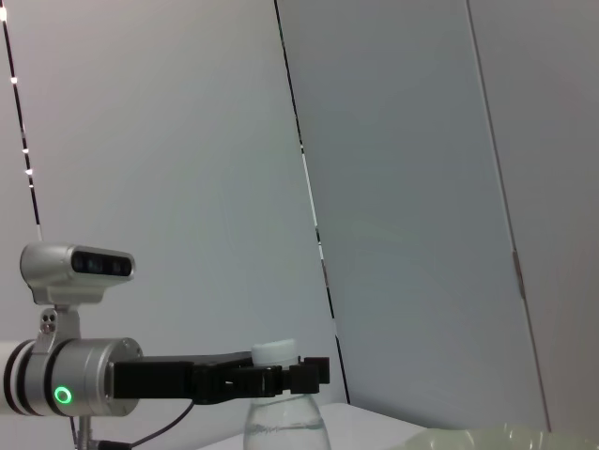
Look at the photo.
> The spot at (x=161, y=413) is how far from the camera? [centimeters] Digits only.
79.7
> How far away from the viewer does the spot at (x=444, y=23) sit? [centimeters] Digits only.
60.7
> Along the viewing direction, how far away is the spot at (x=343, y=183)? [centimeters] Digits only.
83.1
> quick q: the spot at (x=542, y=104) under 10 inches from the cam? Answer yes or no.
no
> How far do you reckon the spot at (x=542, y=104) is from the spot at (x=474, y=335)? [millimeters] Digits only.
262
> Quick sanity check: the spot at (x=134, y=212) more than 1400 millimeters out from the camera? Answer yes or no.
no
